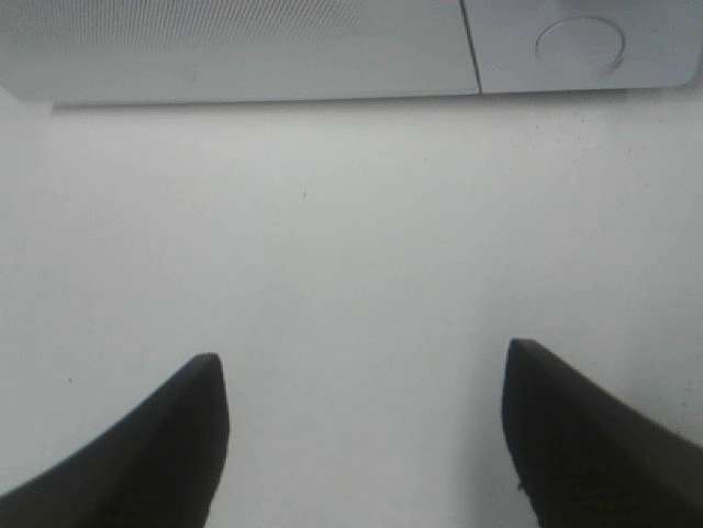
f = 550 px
Input: Do the fingers need to come up or go down in the wrist cam's view to aim at the round button seen at x=579, y=43?
Output: Up.
Input: To get my fingers lined up with the round button seen at x=579, y=43, which way and how far do I move sideways? Round it.
Output: 10cm to the right.
Input: Along the tool's pointing axis, how far past the tip is the round button seen at x=579, y=43? Round it.
Output: 14cm.
